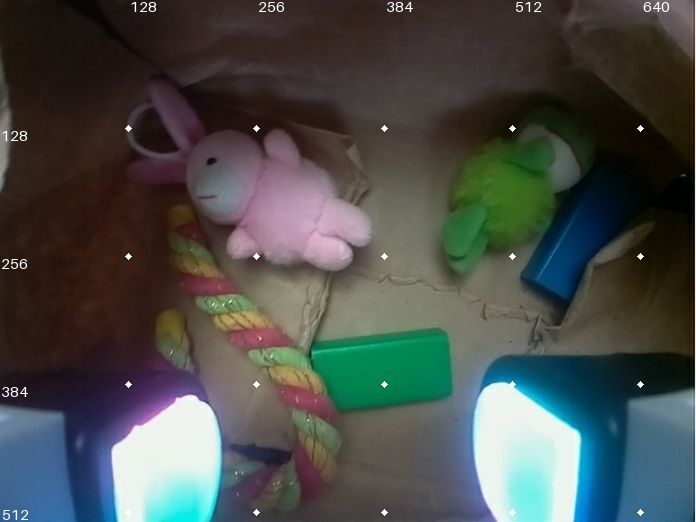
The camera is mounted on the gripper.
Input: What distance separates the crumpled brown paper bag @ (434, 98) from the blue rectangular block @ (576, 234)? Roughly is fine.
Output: about 9cm
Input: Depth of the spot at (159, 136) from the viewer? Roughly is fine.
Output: about 15cm
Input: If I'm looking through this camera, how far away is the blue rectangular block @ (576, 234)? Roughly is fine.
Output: about 16cm
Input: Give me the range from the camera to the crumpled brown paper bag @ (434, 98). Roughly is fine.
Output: about 16cm
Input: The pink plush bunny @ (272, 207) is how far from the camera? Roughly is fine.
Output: about 14cm
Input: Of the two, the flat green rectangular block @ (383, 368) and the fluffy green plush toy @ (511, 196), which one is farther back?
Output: the flat green rectangular block
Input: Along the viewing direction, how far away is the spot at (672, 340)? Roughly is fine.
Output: about 16cm
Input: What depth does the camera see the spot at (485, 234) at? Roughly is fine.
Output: about 15cm
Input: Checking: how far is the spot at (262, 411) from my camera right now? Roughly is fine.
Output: about 17cm
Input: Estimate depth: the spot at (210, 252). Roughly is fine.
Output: about 17cm
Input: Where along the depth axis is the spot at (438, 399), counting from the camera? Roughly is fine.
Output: about 17cm
